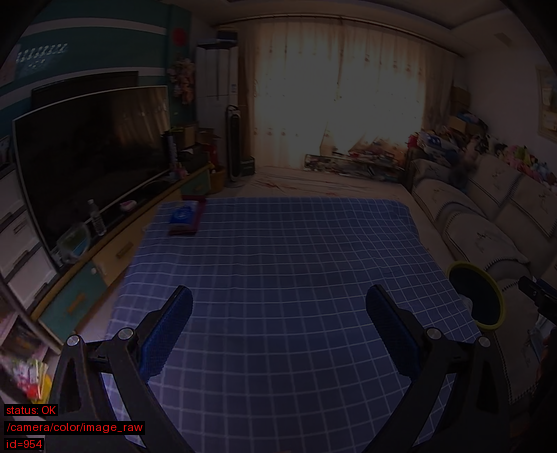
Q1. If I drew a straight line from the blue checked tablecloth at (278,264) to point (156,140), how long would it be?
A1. About 1.901m.

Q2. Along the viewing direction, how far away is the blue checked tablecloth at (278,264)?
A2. About 0.364m.

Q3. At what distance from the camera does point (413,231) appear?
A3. About 0.455m.

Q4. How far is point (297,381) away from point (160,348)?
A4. About 0.192m.

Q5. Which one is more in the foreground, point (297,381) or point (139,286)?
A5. Point (297,381).

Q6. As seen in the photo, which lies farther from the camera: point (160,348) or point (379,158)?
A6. Point (379,158).

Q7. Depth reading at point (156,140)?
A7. About 1.632m.

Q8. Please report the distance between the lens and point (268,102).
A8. About 2.498m.

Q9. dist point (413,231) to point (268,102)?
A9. About 2.688m.

